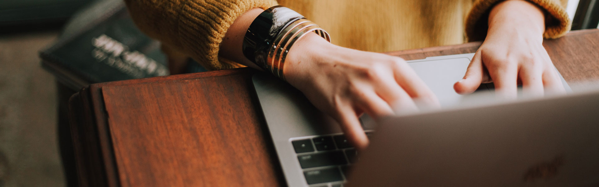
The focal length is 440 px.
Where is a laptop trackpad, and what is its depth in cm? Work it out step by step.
Pixel: (443, 77)
Edge pixels: (408, 61), (488, 90)
Apparent size = sqrt((488 - 408)**2 + (90 - 61)**2) = 85 px
Actual size ~ 8.1 cm
Depth = focal length * actual size / apparent size = 440 * 8.1 / 85 = 41.9 cm
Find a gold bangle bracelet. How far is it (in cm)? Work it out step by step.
Pixel: (288, 42)
Edge pixels: (265, 69), (312, 22)
Apparent size = sqrt((312 - 265)**2 + (69 - 22)**2) = 66 px
Actual size ~ 6.1 cm
Depth = focal length * actual size / apparent size = 440 * 6.1 / 66 = 40.7 cm
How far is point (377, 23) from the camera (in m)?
0.58
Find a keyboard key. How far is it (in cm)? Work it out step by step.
Pixel: (322, 159)
Edge pixels: (299, 161), (344, 157)
Apparent size = sqrt((344 - 299)**2 + (161 - 157)**2) = 45 px
Actual size ~ 3.4 cm
Depth = focal length * actual size / apparent size = 440 * 3.4 / 45 = 33.2 cm
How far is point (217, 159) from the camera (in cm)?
32.8
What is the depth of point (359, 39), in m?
0.59
